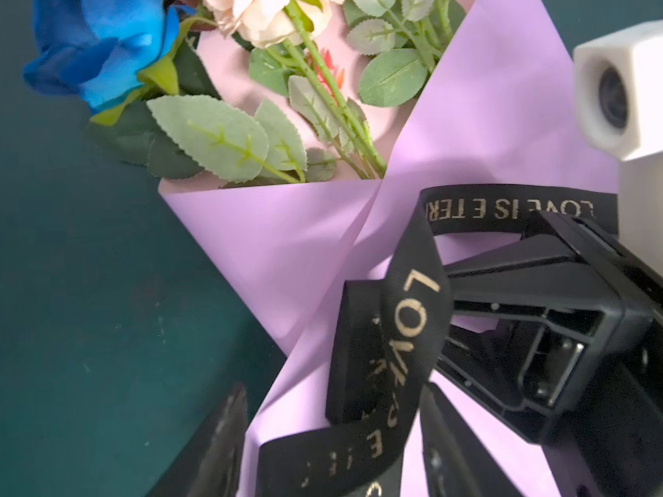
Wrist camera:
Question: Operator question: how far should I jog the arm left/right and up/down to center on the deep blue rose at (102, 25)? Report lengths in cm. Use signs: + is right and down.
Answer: [-9.2, -9.2]

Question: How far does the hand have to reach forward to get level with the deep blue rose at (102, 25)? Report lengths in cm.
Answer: 9.4

